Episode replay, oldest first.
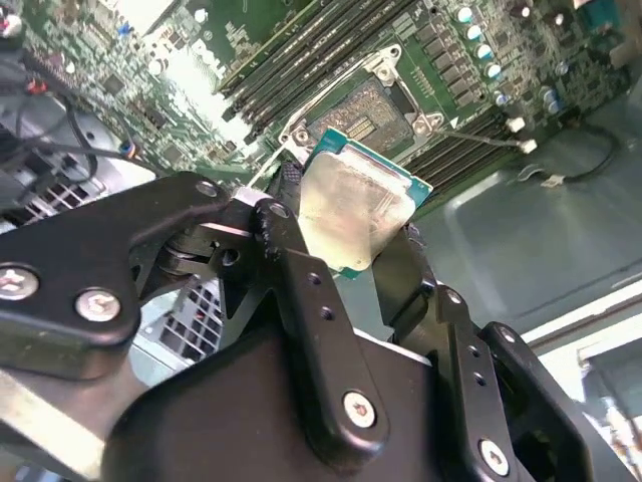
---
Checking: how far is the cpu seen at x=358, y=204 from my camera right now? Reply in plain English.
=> Depth: 14.3 cm.
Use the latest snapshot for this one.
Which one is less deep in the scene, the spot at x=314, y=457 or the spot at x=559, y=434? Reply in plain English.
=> That would be the spot at x=314, y=457.
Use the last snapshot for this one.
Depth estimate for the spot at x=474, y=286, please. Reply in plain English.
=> It's 24.4 cm away.
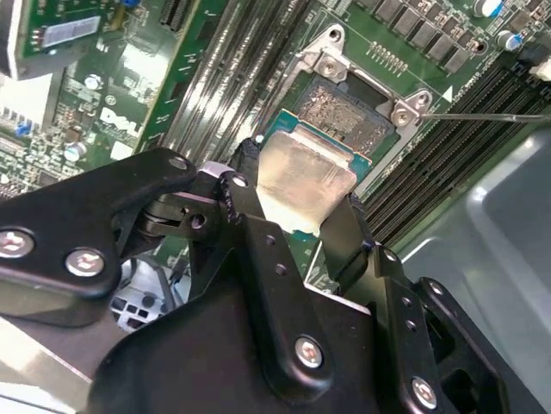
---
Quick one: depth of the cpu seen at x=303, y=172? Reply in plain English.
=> 14.3 cm.
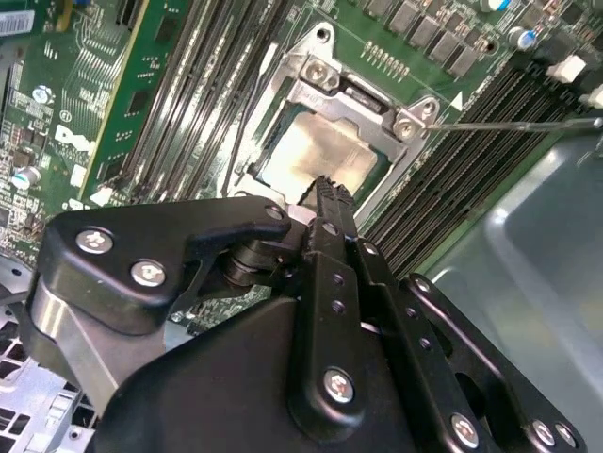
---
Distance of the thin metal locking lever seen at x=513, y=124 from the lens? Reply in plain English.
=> I'd say 16.6 cm.
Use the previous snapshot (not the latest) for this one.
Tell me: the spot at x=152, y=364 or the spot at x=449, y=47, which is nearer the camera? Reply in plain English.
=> The spot at x=152, y=364 is the nearer one.
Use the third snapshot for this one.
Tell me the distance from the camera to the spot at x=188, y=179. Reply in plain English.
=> About 18.2 cm.
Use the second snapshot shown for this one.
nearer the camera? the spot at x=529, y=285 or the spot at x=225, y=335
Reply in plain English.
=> the spot at x=225, y=335
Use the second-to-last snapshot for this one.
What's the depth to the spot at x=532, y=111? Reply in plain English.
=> Roughly 17.2 cm.
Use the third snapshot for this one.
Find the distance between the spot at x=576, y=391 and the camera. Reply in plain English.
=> 12.4 cm from the camera.
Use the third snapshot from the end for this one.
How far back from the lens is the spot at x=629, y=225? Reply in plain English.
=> The spot at x=629, y=225 sits about 20.4 cm away.
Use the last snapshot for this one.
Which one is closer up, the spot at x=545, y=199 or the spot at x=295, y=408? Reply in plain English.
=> The spot at x=295, y=408 is closest.
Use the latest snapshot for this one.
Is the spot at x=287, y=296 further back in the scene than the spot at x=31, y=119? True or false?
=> false
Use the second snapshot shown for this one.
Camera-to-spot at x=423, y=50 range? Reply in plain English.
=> It's 15.9 cm away.
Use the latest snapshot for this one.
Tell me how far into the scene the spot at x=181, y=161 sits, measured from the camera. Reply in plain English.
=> I'd say 17.7 cm.
